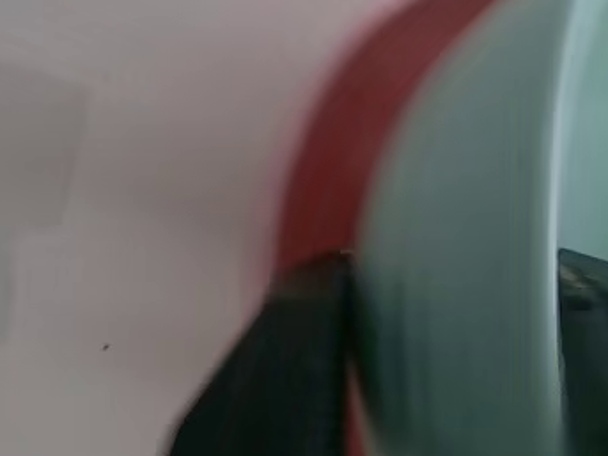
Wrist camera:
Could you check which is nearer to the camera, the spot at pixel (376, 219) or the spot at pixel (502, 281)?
the spot at pixel (502, 281)
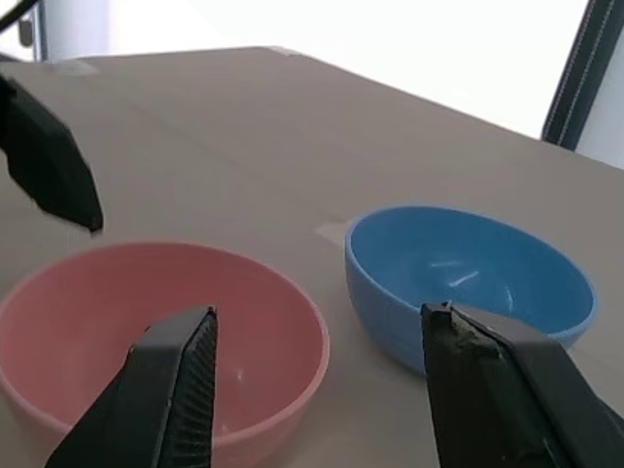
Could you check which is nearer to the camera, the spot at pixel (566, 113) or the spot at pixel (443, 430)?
the spot at pixel (443, 430)
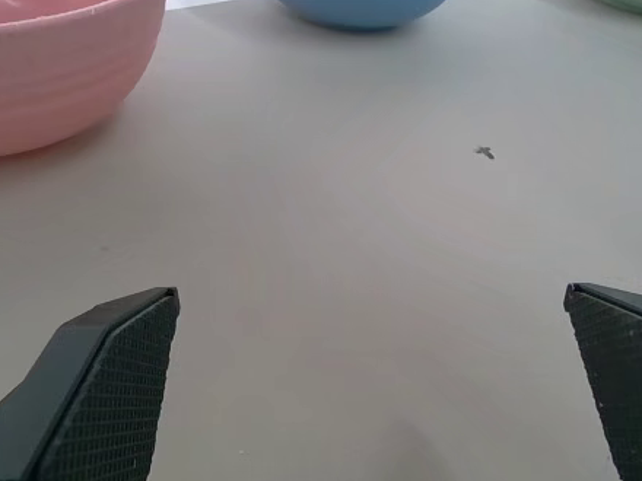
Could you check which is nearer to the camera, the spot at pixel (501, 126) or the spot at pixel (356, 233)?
the spot at pixel (356, 233)
